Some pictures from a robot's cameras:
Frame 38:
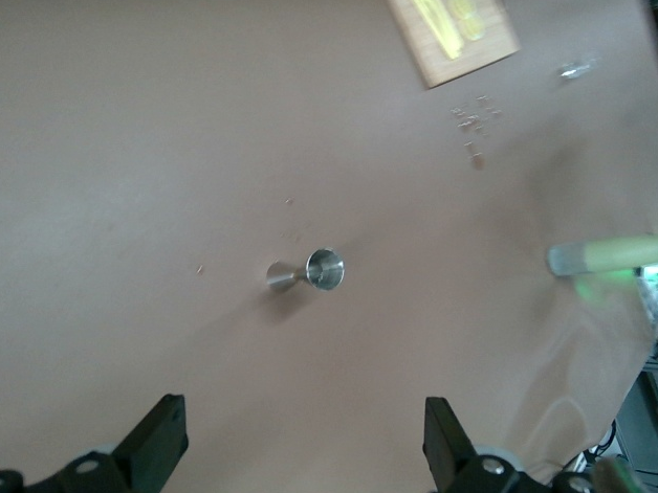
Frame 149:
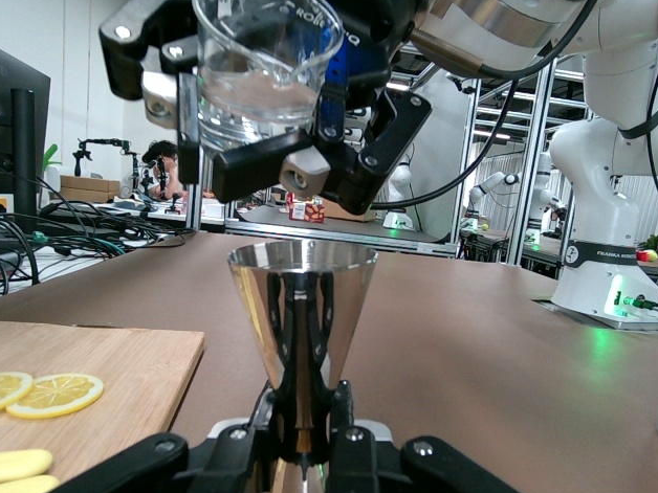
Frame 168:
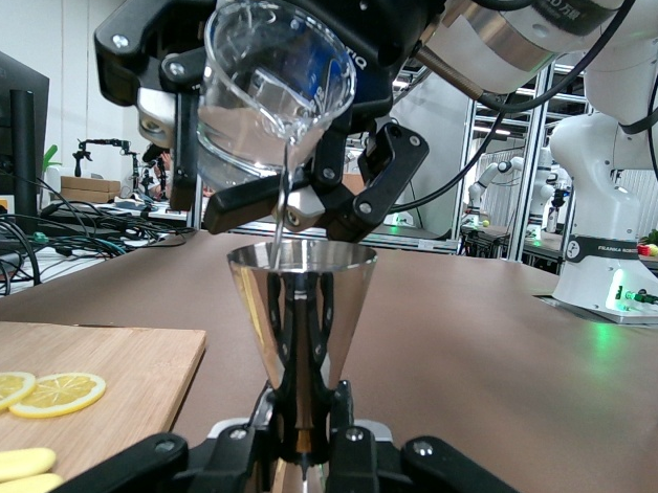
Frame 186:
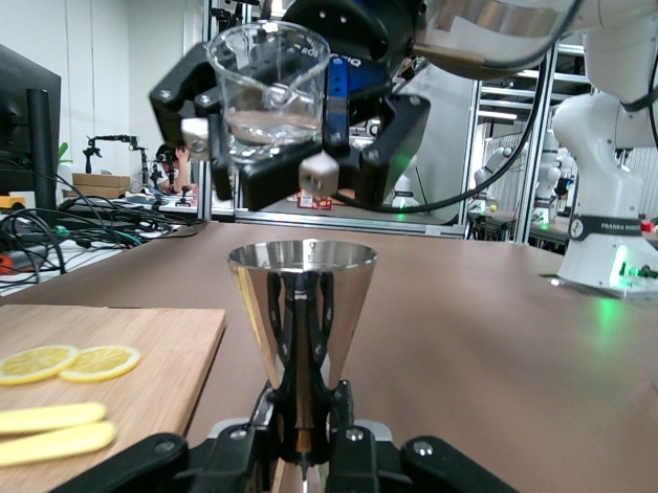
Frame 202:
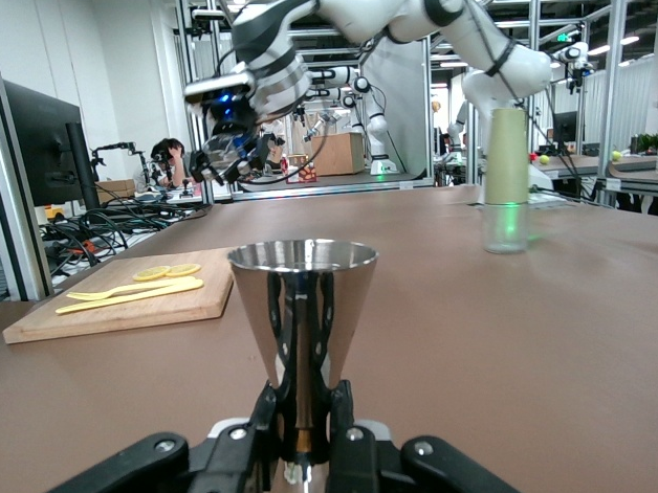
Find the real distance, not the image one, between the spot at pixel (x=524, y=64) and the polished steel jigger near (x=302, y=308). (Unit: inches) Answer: 36.7 inches
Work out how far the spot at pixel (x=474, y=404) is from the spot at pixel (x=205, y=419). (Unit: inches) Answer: 7.8 inches
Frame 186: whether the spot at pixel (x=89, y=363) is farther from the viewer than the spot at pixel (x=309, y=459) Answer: yes
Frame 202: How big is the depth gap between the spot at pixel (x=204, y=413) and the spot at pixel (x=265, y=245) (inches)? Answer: 6.4 inches
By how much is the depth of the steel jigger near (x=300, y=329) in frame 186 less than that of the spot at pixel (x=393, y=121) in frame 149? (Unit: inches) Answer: 4.5 inches
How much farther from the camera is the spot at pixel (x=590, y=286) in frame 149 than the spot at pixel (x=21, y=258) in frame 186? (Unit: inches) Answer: 4.8 inches
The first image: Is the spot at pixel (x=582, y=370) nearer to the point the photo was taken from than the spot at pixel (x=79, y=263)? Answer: no
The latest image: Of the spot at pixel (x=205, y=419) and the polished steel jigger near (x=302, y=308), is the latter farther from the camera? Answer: no
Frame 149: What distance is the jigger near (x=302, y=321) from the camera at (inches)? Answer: 4.3 inches
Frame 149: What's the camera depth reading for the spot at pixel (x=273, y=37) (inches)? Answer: 6.9 inches
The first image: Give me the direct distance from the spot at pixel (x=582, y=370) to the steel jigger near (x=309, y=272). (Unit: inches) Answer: 31.8 inches
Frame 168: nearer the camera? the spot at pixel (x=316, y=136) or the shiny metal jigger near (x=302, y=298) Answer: the shiny metal jigger near (x=302, y=298)
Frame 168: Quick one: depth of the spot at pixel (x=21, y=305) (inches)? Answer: 20.4 inches
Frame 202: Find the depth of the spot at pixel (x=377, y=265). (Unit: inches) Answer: 26.1 inches
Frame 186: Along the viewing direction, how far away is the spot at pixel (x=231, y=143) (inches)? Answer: 8.0 inches
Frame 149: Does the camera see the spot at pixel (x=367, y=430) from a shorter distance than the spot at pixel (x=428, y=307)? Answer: yes
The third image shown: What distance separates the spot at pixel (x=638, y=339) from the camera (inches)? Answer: 25.6 inches
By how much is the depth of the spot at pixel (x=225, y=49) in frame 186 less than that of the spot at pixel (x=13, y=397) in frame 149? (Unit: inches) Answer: 3.3 inches
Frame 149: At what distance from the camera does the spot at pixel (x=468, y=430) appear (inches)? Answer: 13.5 inches
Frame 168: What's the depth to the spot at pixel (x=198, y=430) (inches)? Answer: 11.7 inches
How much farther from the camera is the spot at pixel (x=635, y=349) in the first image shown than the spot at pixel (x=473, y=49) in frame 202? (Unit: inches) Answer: 10.1 inches
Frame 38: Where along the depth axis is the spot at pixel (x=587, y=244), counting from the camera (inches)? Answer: 33.4 inches
